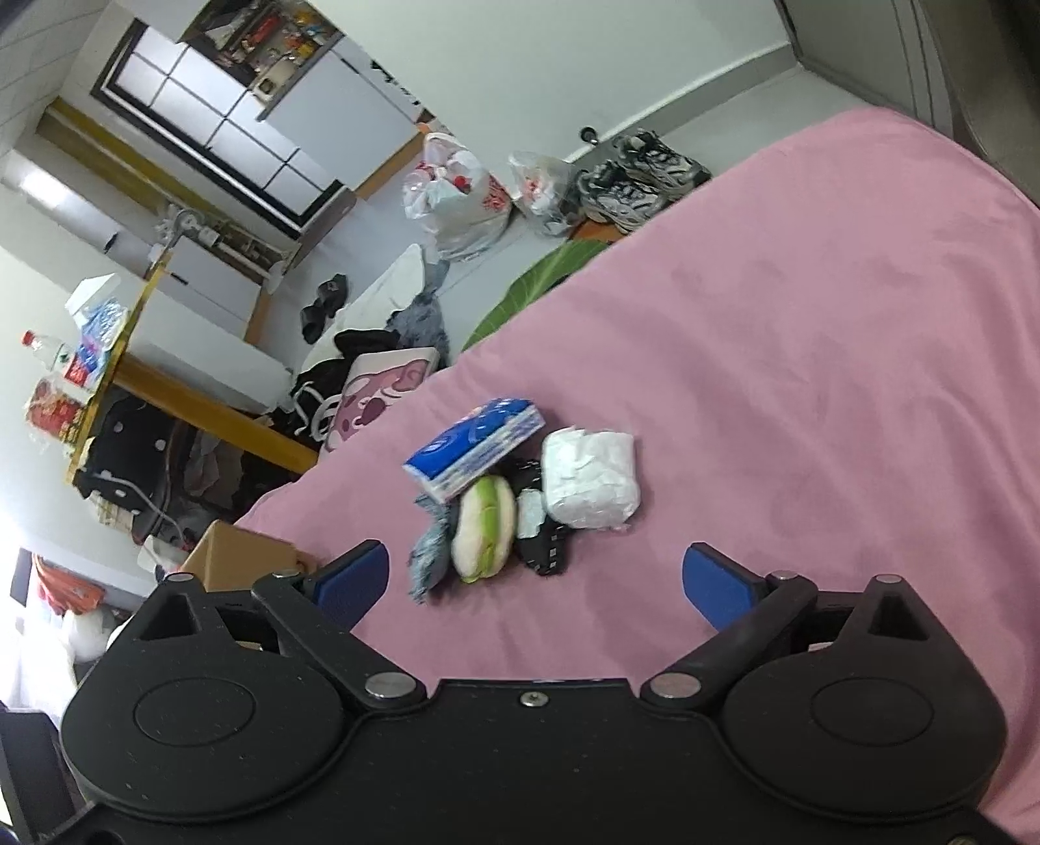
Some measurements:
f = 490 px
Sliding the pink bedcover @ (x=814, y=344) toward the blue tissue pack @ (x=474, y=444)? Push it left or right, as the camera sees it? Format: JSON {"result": "left"}
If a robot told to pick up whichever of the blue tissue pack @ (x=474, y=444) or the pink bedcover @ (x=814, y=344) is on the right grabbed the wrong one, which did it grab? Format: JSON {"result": "the blue tissue pack"}
